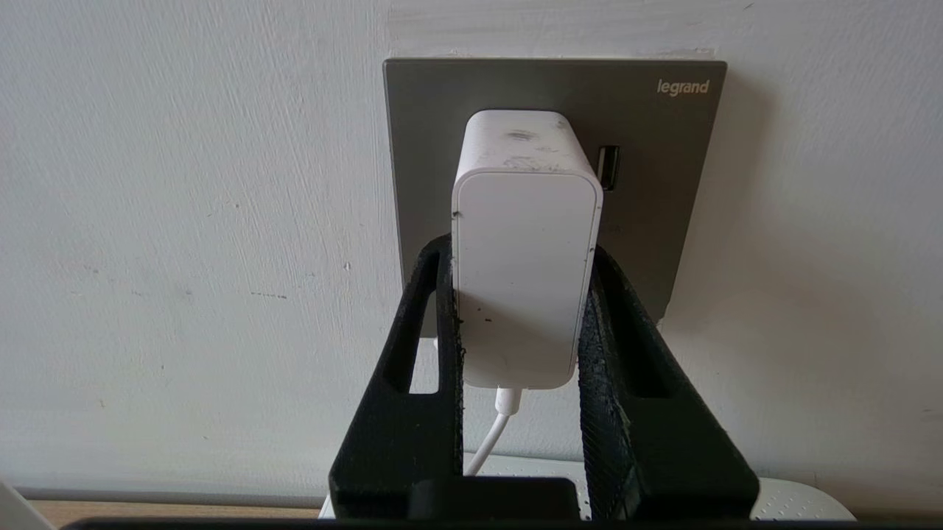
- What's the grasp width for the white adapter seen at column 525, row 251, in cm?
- 3.0 cm
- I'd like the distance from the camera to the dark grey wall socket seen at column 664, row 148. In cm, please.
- 13.1 cm
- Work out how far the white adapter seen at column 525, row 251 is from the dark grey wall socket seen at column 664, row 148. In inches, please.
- 2.3 in
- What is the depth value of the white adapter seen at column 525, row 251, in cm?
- 10.2 cm
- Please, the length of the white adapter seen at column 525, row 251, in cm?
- 7.1 cm
